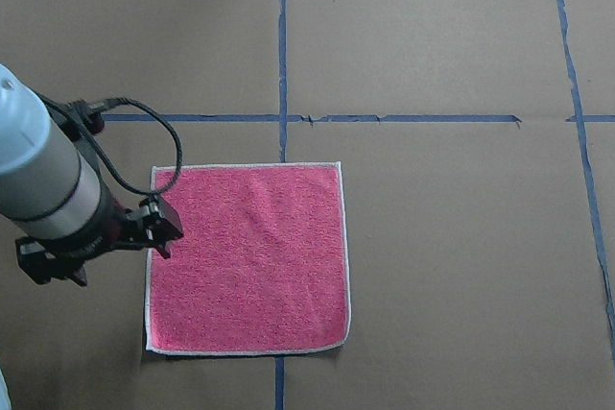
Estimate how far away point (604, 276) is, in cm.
82.4
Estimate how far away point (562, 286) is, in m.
0.821
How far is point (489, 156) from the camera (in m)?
0.886
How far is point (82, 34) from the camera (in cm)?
94.1
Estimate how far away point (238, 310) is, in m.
0.802
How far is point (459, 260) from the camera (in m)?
0.829
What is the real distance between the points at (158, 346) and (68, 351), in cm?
10.8
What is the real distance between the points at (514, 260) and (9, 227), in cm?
63.2
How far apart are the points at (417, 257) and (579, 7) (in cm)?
45.5
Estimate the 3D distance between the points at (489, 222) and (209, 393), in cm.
40.4
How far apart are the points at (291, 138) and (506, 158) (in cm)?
28.5
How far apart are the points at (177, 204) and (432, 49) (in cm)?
41.1
